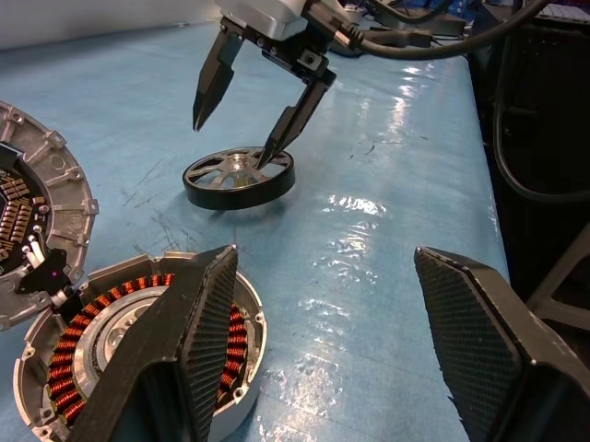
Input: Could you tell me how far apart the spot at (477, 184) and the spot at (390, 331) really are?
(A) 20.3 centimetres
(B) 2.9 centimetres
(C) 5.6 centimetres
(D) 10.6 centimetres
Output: (A) 20.3 centimetres
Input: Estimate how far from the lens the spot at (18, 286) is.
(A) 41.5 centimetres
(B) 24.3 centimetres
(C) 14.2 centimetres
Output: (C) 14.2 centimetres
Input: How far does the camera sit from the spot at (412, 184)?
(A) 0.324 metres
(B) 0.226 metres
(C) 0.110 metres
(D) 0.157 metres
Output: (A) 0.324 metres
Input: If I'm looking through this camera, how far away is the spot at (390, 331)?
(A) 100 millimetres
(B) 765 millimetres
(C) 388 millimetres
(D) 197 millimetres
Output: (D) 197 millimetres
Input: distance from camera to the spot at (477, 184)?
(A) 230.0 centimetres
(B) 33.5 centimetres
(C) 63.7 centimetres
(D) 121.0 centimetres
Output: (B) 33.5 centimetres
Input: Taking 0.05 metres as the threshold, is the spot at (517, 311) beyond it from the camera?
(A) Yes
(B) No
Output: (A) Yes
